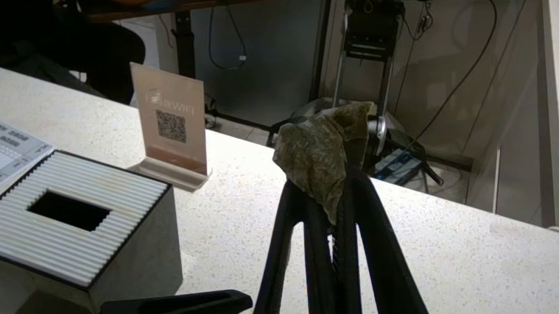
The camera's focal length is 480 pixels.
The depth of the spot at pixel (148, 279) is 46 cm.
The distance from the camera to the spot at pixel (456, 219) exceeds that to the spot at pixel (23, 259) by 25 cm.
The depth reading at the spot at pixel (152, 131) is 67 cm.
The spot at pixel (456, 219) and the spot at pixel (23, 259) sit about 51 cm from each other.
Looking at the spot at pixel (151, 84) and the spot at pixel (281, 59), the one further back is the spot at pixel (281, 59).
